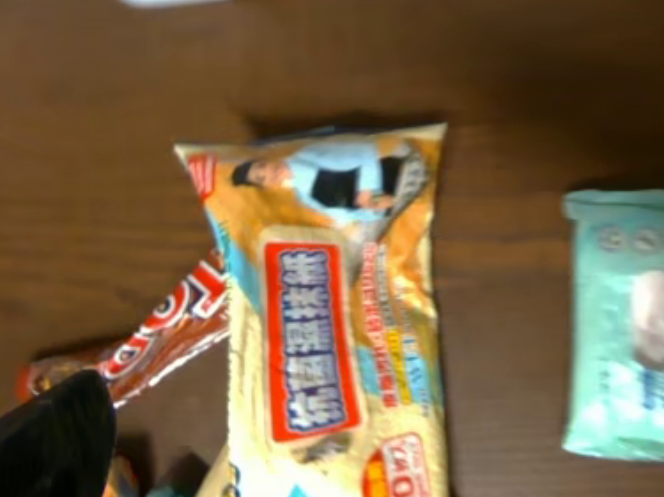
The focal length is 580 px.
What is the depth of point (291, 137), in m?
0.331
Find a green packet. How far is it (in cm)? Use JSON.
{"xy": [657, 236], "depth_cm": 26.9}
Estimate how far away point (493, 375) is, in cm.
29.2
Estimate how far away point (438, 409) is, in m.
0.277
